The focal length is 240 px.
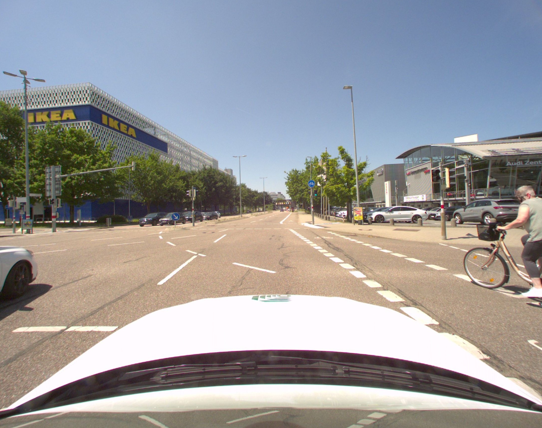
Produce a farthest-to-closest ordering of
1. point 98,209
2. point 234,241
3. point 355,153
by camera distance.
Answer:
point 98,209 → point 355,153 → point 234,241

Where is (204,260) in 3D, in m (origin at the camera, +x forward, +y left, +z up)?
(7.01, 1.92, -1.33)

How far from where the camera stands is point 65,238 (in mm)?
15062

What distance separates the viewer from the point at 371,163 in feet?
65.9

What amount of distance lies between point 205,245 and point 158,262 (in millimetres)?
3230

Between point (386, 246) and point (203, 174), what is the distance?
69.5m

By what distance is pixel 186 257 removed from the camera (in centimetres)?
753

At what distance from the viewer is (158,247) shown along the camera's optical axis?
32.3 feet

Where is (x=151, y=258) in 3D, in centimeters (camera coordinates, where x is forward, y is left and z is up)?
(747, 370, -136)

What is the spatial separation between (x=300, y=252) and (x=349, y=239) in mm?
3986

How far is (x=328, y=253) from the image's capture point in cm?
768

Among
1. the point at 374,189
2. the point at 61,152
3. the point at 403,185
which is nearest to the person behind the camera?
the point at 61,152

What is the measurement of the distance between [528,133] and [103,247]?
370 ft

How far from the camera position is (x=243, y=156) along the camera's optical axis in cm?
3935

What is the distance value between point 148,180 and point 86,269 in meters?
39.7

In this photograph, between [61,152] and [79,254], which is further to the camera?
[61,152]

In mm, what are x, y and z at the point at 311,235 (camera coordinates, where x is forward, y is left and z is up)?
(13011, -2137, -1105)

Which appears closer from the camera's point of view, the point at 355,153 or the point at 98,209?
the point at 355,153

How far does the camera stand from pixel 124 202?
197 ft

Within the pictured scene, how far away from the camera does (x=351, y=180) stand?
20966 millimetres

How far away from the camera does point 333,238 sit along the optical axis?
1160cm

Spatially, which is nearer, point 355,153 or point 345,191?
point 355,153

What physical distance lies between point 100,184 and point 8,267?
42.3 m
